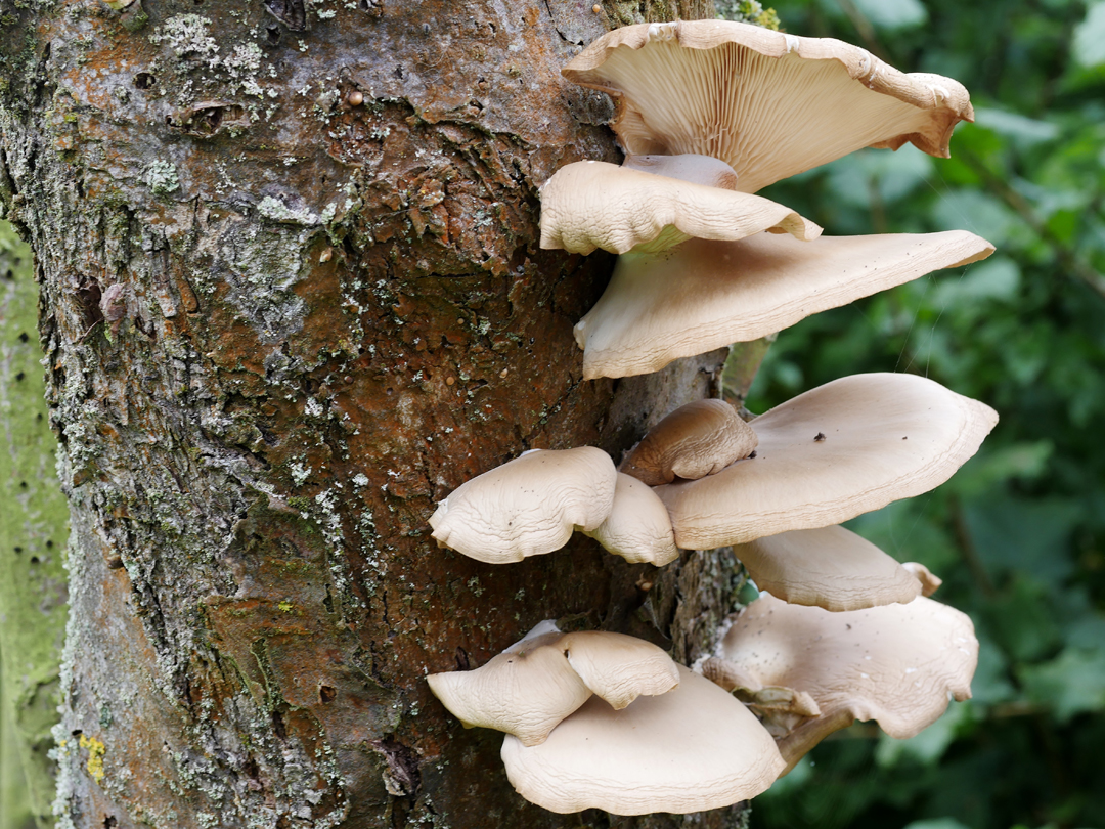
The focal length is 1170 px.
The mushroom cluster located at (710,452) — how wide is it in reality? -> Probably around 13.5 centimetres.
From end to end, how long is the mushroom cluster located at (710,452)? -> 20.1 centimetres.
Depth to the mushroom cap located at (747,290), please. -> It's about 28.7 centimetres away.
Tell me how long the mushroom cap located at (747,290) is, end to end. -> I'd guess 10.2 centimetres.
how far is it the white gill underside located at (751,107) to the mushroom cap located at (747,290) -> 5.7 centimetres
